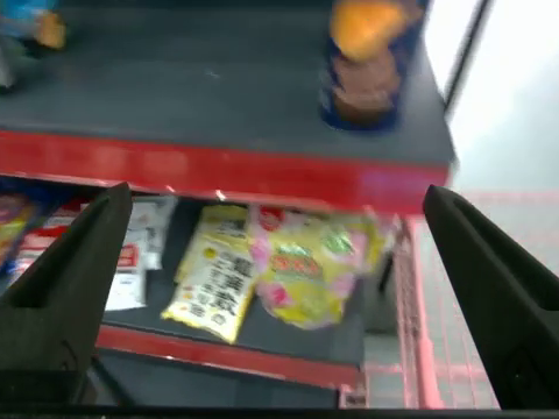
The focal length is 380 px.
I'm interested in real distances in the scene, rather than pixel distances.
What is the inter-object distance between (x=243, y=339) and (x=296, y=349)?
90mm

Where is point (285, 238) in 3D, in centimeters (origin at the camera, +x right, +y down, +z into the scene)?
(0.8, 4.2, 56.6)

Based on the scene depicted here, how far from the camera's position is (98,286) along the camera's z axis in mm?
93

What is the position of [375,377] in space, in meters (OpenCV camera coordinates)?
(0.263, 0.466, 1.078)

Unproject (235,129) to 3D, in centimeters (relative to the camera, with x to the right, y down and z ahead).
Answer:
(-3.6, -6.5, 30.8)

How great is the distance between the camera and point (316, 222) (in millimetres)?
565

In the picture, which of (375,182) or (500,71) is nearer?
(375,182)

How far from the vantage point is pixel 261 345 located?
642 millimetres

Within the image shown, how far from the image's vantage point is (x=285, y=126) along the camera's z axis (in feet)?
1.025

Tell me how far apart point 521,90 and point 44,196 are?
229.7cm

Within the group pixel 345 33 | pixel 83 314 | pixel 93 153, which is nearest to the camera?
pixel 83 314

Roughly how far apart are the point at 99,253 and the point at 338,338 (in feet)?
2.027

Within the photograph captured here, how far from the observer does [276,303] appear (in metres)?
0.638

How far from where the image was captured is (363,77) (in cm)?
26.8

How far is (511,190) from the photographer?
5.598ft

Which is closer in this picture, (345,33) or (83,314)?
(83,314)

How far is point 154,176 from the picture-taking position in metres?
0.305

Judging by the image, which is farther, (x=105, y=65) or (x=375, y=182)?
(x=105, y=65)

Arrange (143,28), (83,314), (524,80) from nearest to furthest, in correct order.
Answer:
(83,314), (143,28), (524,80)

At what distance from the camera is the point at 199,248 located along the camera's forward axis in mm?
719

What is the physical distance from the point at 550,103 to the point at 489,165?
603mm

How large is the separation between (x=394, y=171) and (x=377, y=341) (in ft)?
3.389

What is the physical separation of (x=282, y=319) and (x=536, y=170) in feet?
5.353
